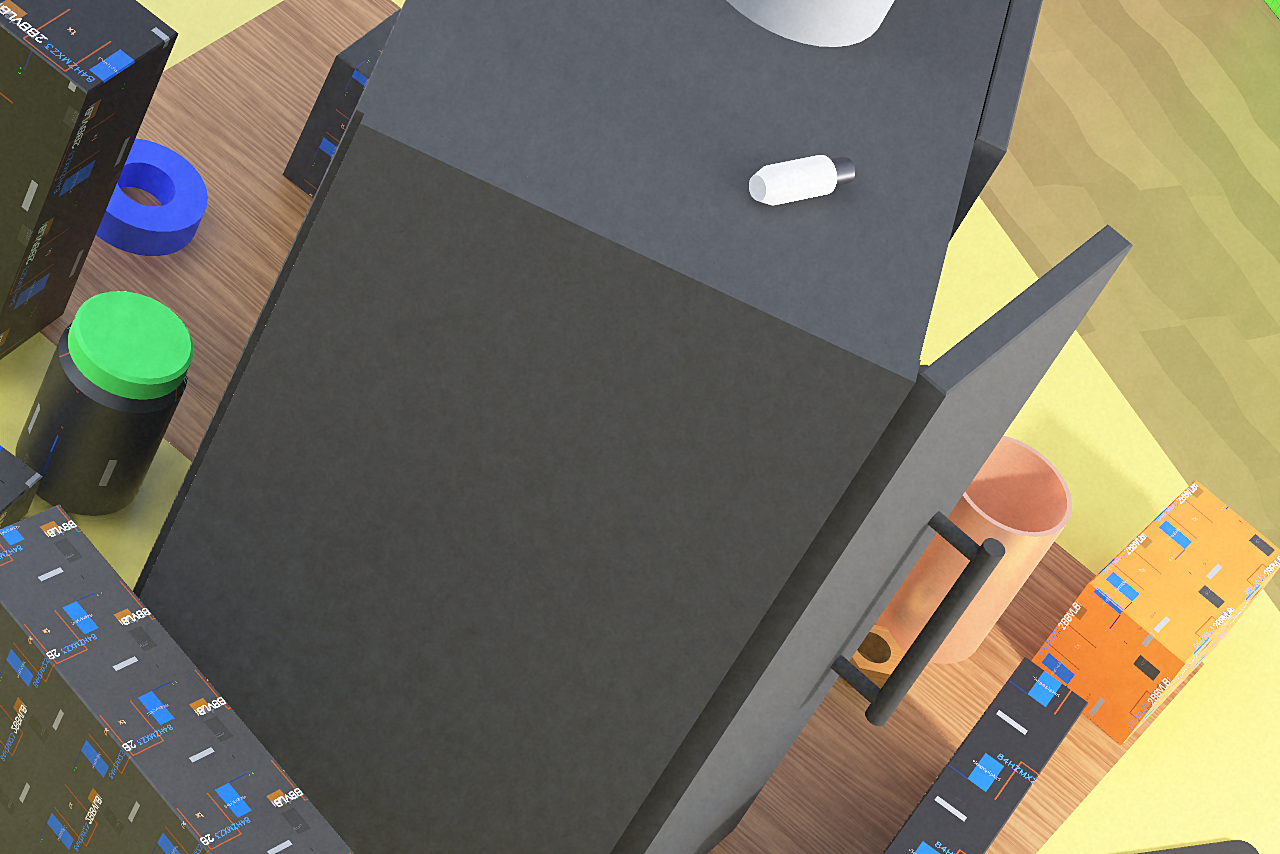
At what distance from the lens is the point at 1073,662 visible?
2.029m

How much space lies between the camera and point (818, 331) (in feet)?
4.868

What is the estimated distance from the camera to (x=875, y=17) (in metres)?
1.611

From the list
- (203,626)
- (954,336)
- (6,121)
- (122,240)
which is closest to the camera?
(203,626)

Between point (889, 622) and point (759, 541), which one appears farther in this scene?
point (889, 622)

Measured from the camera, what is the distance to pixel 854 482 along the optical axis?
1.536 meters

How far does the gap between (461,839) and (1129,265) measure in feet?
5.664

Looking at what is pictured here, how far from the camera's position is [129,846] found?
156.7cm

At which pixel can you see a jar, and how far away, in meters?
[106,402], 1.800 meters

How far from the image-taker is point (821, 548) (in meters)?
1.561

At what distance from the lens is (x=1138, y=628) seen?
78.51 inches

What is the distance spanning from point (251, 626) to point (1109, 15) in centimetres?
207.0

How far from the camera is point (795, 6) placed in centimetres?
159.0

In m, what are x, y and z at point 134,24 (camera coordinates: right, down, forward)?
(-0.239, -0.190, 1.802)

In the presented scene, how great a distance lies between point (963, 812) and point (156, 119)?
0.598 meters

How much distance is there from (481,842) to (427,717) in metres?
0.078

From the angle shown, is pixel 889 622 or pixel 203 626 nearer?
pixel 203 626

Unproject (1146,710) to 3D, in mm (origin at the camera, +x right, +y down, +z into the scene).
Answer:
(268, 150, 2015)
